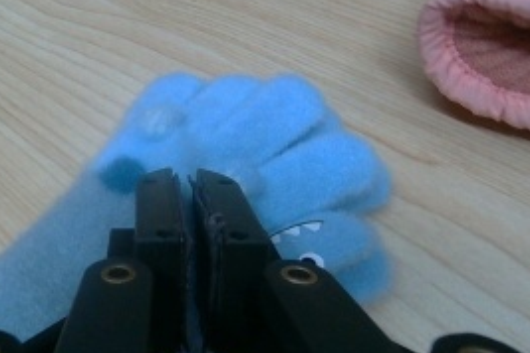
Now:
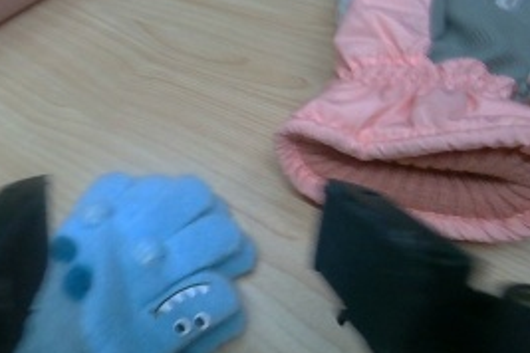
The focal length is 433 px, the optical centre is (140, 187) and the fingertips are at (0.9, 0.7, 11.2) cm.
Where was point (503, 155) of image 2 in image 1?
out of view
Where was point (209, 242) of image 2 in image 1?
[329, 175]
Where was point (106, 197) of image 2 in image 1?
[171, 101]
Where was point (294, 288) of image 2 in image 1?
[446, 232]
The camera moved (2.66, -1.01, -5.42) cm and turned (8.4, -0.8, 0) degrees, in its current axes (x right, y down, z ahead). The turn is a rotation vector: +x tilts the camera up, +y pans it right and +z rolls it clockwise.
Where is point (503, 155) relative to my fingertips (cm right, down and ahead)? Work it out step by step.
Same point in image 1: out of view, so can't triangulate
Depth by eye ≈ 14.4 cm
Right of the camera = (x - centre x) * depth / focal length = (503 - 140) * 14.4 / 433 = 12.1 cm
Down from the camera = (y - centre y) * depth / focal length = (155 - 187) * 14.4 / 433 = -1.1 cm
Offset = (right, down, depth) - fingertips = (12.1, -1.1, 14.4) - (0.9, 0.7, 11.2) = (11.2, -1.8, 3.2) cm
If I closed now, would that point be between the fingertips? no
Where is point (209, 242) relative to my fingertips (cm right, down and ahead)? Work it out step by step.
Same point in image 1: (329, 175)
Lens distortion: small
Corrected for the turn = (329, 175) rotated by (-8.4, 0.8, 0) degrees = (338, 239)
Disparity in x = 338 - 209 = 129 px
Pixels from centre = 338 - 140 = 198 px
Depth = (focal length * move right - pixels from centre * move ahead) / disparity = (433 * 2.66 - 198 * (-5.42)) / 129 = (1151.78 - (-1073.16)) / 129 = 2224.94 / 129 = 17.2 cm
Right of the camera = (x - centre x) * depth / focal length = (209 - 140) * 17.2 / 433 = 2.7 cm
Down from the camera = (y - centre y) * depth / focal length = (242 - 187) * 17.2 / 433 = 2.2 cm
Offset = (right, down, depth) - fingertips = (2.7, 2.2, 17.2) - (0.9, 0.7, 11.2) = (1.8, 1.5, 6.0) cm
If I closed now, would that point be between the fingertips? no
